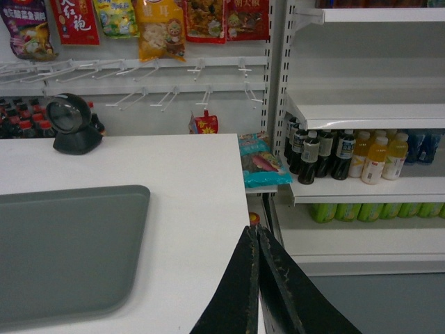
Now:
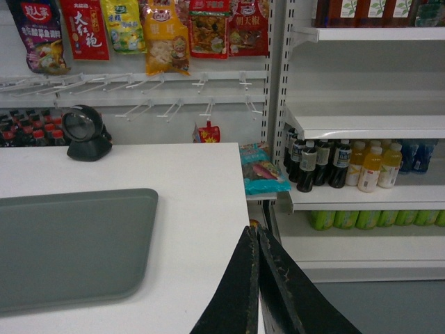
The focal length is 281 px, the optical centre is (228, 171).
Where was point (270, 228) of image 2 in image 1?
[270, 222]
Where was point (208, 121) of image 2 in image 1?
[206, 110]
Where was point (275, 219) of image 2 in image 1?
[275, 211]
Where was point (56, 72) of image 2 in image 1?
[43, 58]
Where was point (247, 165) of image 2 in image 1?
[247, 157]
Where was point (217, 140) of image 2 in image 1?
[215, 130]
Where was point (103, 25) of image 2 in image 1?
[91, 6]
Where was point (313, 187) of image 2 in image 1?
[315, 179]
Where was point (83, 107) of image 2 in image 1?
[68, 96]
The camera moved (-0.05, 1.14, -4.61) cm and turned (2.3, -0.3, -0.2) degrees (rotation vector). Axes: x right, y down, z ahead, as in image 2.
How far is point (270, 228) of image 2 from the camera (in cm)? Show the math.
In image 1: (270, 222)
Lens distortion: small
With the camera's turn undone = (270, 222) rotated by (-2.3, 0.3, 0.2) degrees = (272, 234)
Parallax in y = 234 - 228 = 6 px, too small to triangulate
Estimated depth: about 129.2 cm
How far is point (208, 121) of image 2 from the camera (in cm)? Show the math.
In image 1: (206, 110)
Lens distortion: small
With the camera's turn undone = (206, 110) rotated by (-2.3, 0.3, 0.2) degrees = (208, 122)
Parallax in y = 122 - 121 = 1 px, too small to triangulate
Estimated depth: about 118.5 cm
